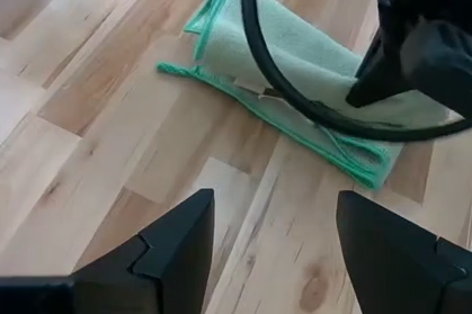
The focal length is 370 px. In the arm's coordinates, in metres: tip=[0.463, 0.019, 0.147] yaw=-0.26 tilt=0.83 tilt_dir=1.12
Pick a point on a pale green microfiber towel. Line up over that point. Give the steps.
Pale green microfiber towel: at (318, 63)
Spot straight below the gripper: (216, 274)
Gap right in the picture ≈ 0.074 m
Gap up in the picture ≈ 0.168 m
Picture right, in the arm's axes = (cos(yaw), sin(yaw)) = (cos(-0.26), sin(-0.26)) = (0.966, -0.257)
Picture up, in the arm's axes = (-sin(yaw), cos(yaw)) = (0.257, 0.966)
Move = gap right * picture right + gap up * picture up = 0.074 * (0.966, -0.257) + 0.168 * (0.257, 0.966) = (0.115, 0.143) m
Goal = tip + move = (0.463, 0.019) + (0.115, 0.143) = (0.578, 0.162) m
Length of the move = sqrt(0.115^2 + 0.143^2) = 0.184 m
Lined up to begin with (within 0.02 m)? 0.184 >= 0.02, so no
